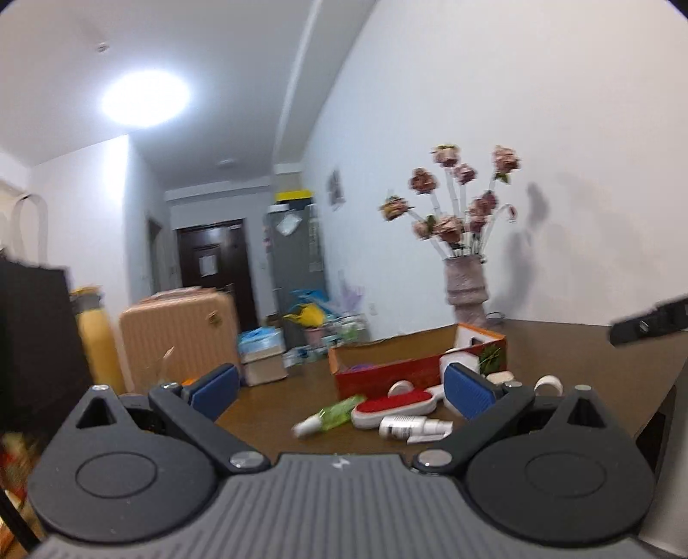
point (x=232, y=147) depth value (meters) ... 3.46
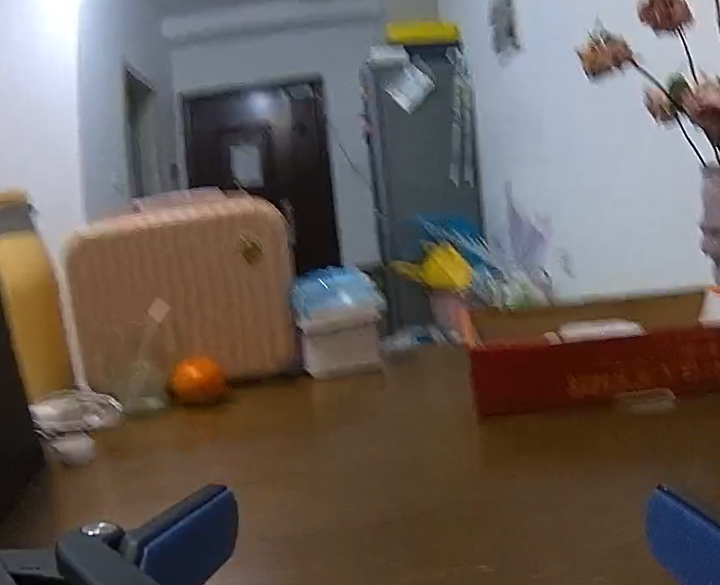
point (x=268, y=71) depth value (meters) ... 4.98
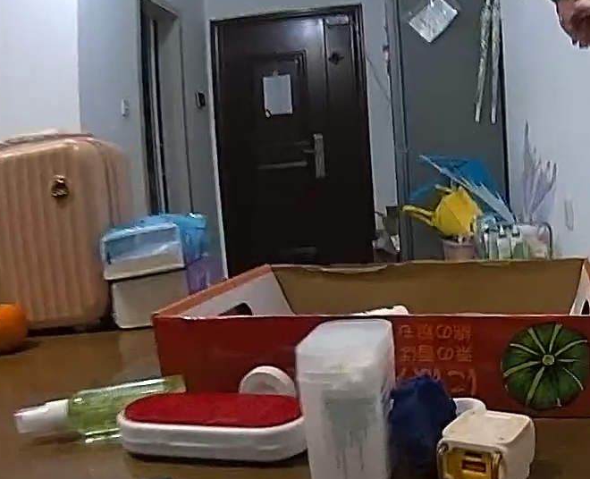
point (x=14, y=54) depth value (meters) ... 2.99
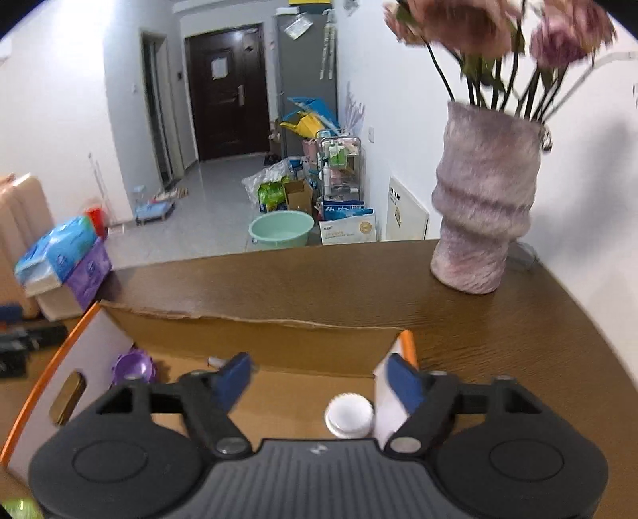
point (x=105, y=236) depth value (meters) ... 2.28
